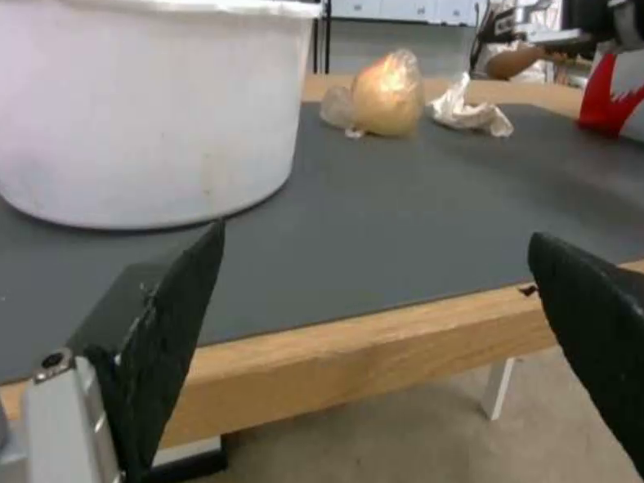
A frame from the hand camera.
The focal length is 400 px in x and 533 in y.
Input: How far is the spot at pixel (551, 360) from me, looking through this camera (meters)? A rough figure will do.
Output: 1.48
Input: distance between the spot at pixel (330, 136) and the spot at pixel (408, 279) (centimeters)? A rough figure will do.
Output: 22
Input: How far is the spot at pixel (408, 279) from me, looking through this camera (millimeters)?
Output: 210
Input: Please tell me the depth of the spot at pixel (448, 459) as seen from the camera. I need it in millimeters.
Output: 1121
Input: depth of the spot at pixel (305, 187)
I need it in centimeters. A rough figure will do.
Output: 30
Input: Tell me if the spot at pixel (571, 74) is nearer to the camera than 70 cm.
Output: No.
